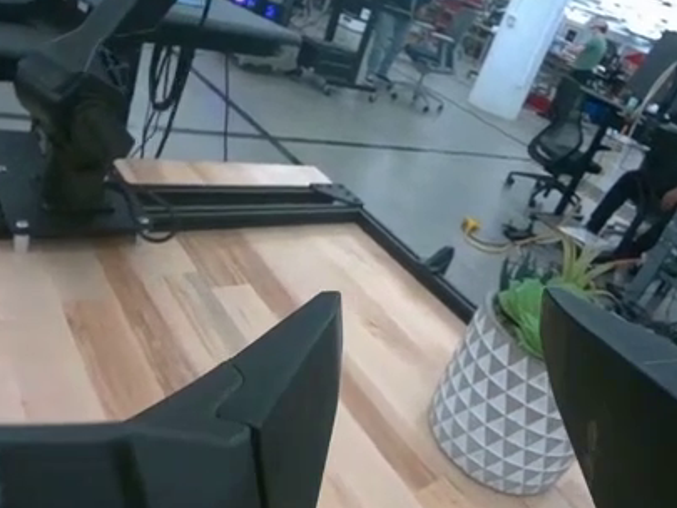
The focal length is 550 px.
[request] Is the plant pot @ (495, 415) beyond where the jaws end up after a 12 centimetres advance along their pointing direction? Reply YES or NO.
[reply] YES
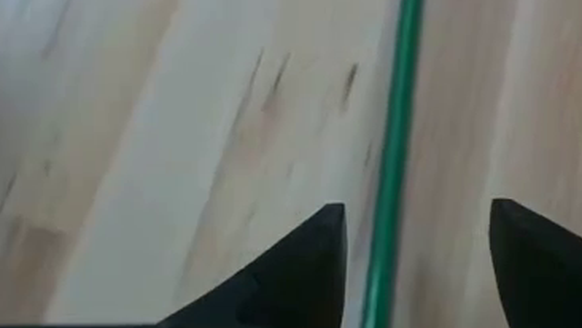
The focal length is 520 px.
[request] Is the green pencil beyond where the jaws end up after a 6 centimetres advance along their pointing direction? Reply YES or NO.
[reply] NO
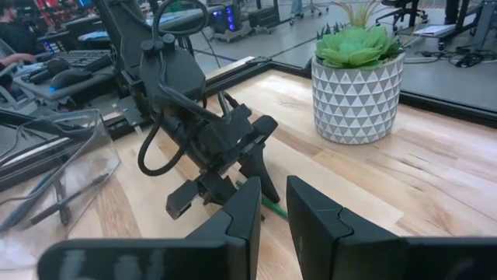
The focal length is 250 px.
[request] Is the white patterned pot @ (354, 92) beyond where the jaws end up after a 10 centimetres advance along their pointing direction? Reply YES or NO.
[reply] YES
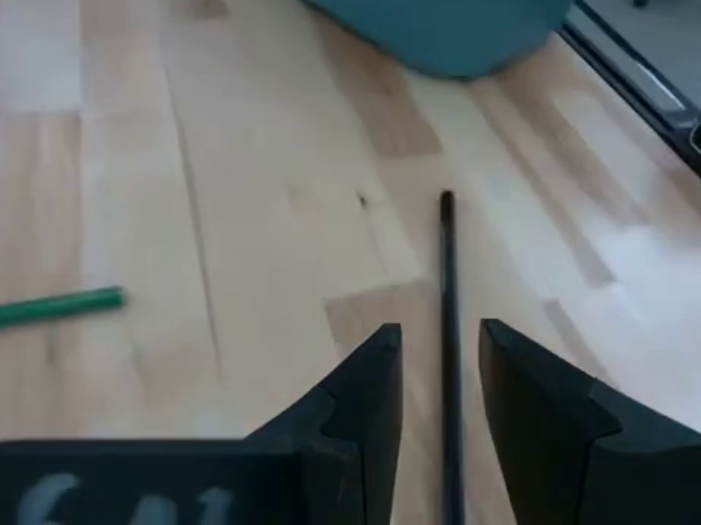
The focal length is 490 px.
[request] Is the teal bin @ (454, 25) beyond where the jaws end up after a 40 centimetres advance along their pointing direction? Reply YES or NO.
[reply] NO
